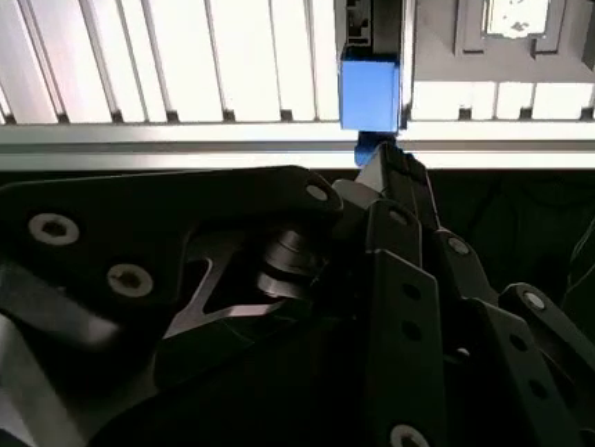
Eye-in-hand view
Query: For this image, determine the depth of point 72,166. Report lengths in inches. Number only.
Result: 16.6
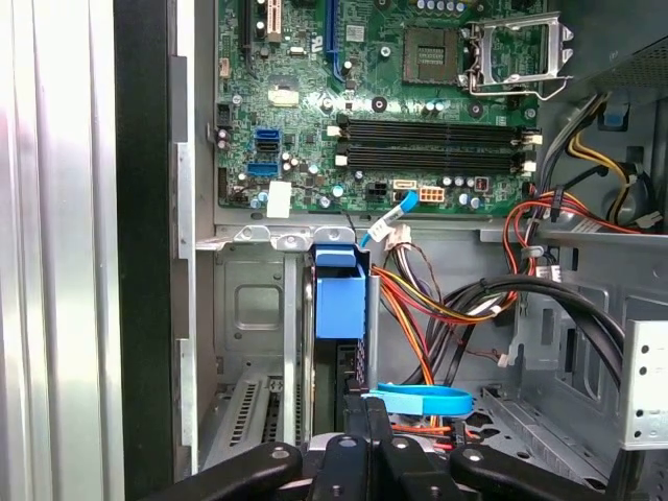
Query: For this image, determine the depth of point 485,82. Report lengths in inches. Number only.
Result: 12.3
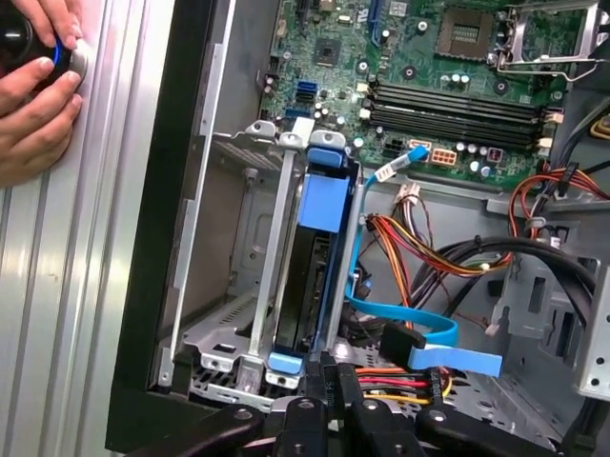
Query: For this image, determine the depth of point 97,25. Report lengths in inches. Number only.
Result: 14.5
